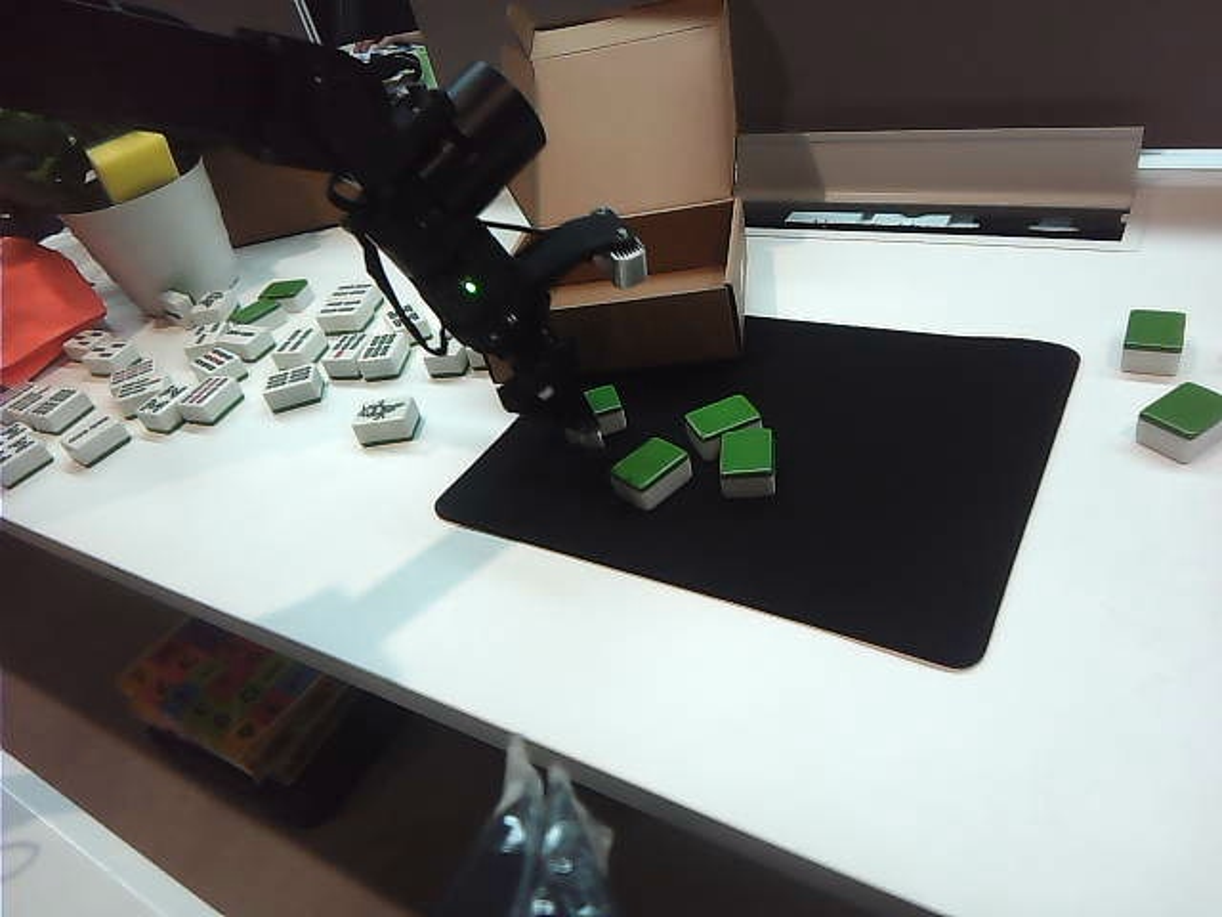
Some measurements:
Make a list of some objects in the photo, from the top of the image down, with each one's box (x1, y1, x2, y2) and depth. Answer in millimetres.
brown cardboard box: [502, 0, 745, 371]; 814 mm
white pot: [63, 160, 239, 315]; 926 mm
red bag: [0, 237, 105, 388]; 924 mm
green mahjong tile: [1125, 309, 1186, 352]; 561 mm
black mat: [437, 319, 1079, 669]; 535 mm
white mahjong tile: [271, 327, 327, 369]; 799 mm
white mahjong tile: [63, 329, 113, 361]; 905 mm
white mahjong tile: [357, 332, 411, 382]; 750 mm
white mahjong tile: [323, 332, 369, 378]; 762 mm
white mahjong tile: [80, 338, 141, 376]; 862 mm
white mahjong tile: [263, 363, 327, 413]; 743 mm
white mahjong tile: [178, 376, 242, 426]; 753 mm
green mahjong tile: [1140, 382, 1222, 439]; 496 mm
white mahjong tile: [29, 388, 94, 436]; 789 mm
green mahjong tile: [685, 394, 760, 439]; 578 mm
white mahjong tile: [351, 397, 420, 447]; 669 mm
white mahjong tile: [63, 413, 130, 466]; 745 mm
green mahjong tile: [720, 428, 775, 478]; 543 mm
green mahjong tile: [611, 437, 687, 491]; 558 mm

